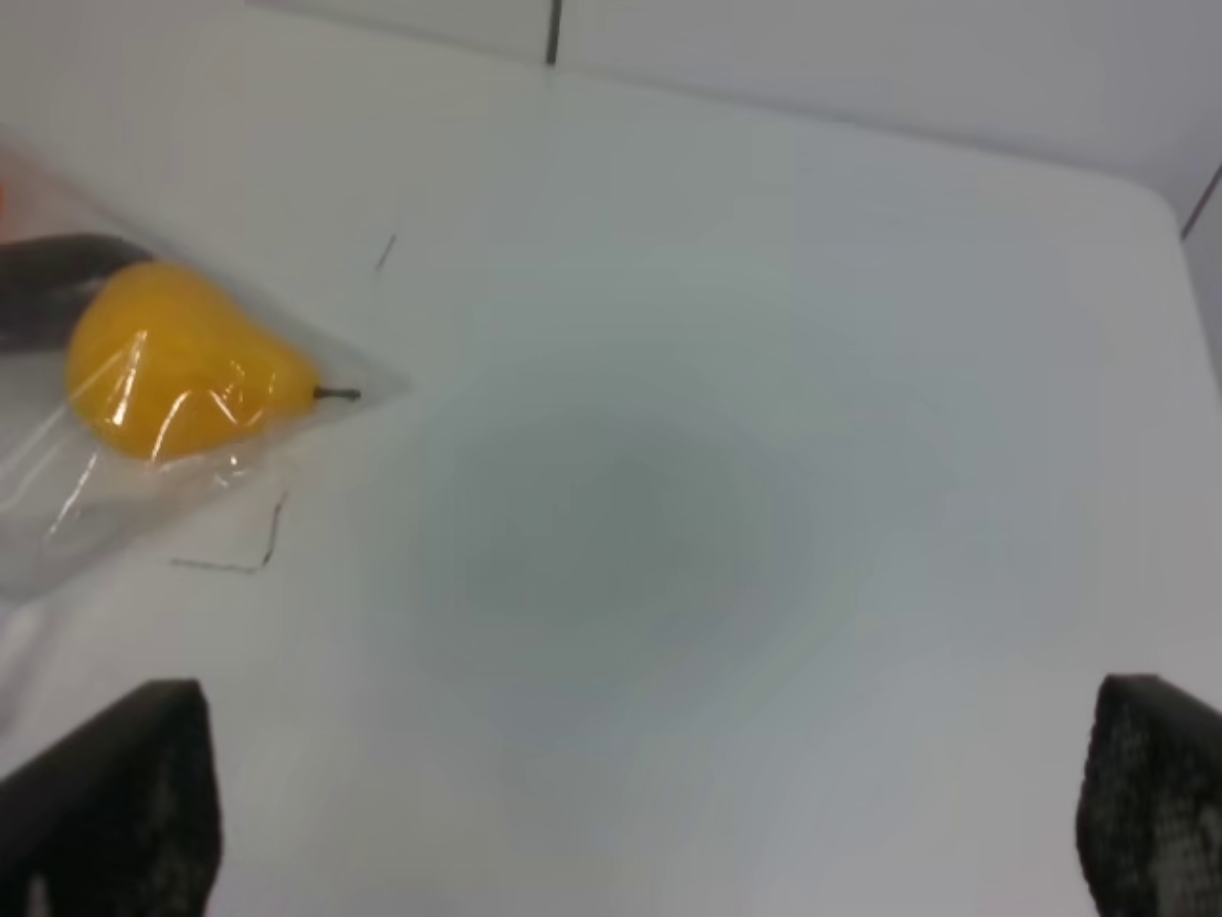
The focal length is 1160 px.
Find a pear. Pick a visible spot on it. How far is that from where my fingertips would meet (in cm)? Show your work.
Where the fingertips would meet: pixel (639, 750), depth ~ 12.0 cm
Pear: pixel (161, 365), depth ~ 46.9 cm
Ahead = object depth - fingertip depth = 46.9 - 12.0 = 34.9 cm
Right of the fingertips ~ -18.4 cm
Down from the fingertips ~ -6.8 cm
Straight-line distance = sqrt(ahead**2 + right**2 + down**2) = sqrt(34.9**2 + (-18.4)**2 + (-6.8)**2) = 40.0 cm
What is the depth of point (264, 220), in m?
0.57
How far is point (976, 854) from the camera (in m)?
0.41
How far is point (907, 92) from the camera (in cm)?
69.1
